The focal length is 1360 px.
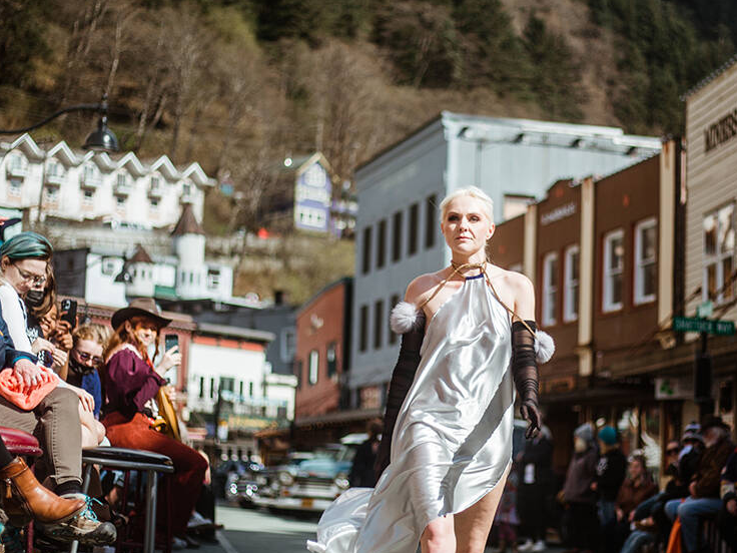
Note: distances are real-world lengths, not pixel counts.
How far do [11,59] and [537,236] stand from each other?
4111 cm

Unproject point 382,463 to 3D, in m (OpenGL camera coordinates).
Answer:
(0.06, -0.83, -6.03)

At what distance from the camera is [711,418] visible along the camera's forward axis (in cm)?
1434

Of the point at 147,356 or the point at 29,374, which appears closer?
the point at 29,374

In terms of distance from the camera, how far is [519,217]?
3722 centimetres

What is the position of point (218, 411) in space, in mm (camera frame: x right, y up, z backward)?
(-6741, -6083, -61976)

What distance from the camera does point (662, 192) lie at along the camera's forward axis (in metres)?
28.3

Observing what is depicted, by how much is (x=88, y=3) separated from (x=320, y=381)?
29.0 metres

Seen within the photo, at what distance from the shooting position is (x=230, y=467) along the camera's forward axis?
43635 millimetres

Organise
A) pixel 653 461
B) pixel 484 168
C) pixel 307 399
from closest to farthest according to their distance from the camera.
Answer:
pixel 653 461 → pixel 484 168 → pixel 307 399

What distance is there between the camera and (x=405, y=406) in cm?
590

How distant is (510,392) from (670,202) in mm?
22673

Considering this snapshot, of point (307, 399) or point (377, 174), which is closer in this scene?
point (377, 174)

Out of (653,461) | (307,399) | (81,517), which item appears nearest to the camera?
(81,517)

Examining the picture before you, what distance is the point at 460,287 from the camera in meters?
6.13

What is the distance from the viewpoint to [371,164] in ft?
170

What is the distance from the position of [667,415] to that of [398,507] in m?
21.6

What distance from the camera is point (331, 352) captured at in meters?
57.7

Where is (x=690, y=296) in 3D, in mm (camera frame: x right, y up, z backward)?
(6380, -388, -26653)

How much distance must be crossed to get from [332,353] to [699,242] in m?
32.2

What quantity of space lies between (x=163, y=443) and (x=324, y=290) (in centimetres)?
5022

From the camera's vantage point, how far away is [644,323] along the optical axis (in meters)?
28.9
